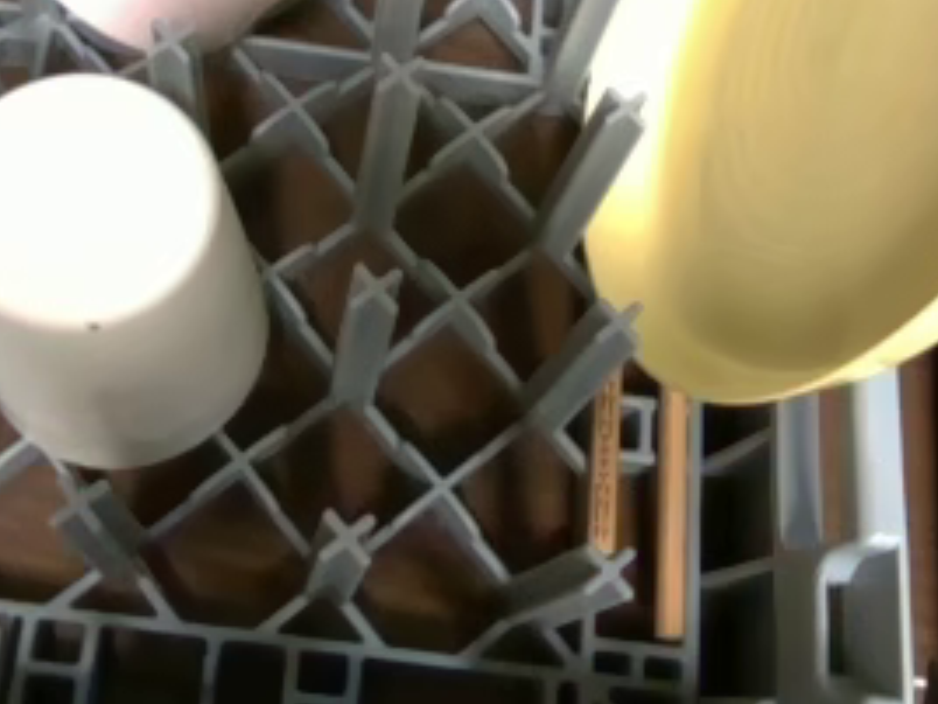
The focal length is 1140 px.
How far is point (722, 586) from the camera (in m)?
0.294
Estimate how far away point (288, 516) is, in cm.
31.2
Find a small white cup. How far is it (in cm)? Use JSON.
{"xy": [89, 222], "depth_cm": 22.5}
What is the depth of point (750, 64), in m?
0.304
